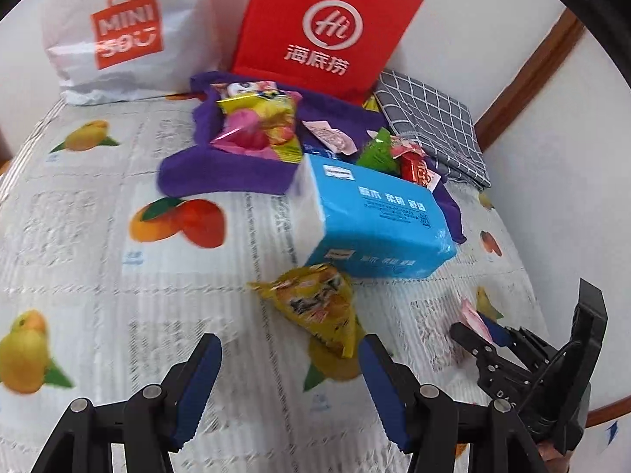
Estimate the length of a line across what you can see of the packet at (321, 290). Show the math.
Real size ≈ 4.7 cm
Endpoints: (297, 324), (337, 270)
Apparent size = √((337 - 297)² + (324 - 270)²) = 67 px
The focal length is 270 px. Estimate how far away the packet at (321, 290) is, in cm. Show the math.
Distance from the camera = focal length × real size / apparent size = 270 × 4.7 / 67 = 18.9 cm
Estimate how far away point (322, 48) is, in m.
0.28
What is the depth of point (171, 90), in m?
0.28
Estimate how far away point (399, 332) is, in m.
0.22
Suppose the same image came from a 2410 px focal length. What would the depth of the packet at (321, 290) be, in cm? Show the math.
Distance from the camera = focal length × real size / apparent size = 2410 × 4.7 / 67 = 169.1 cm
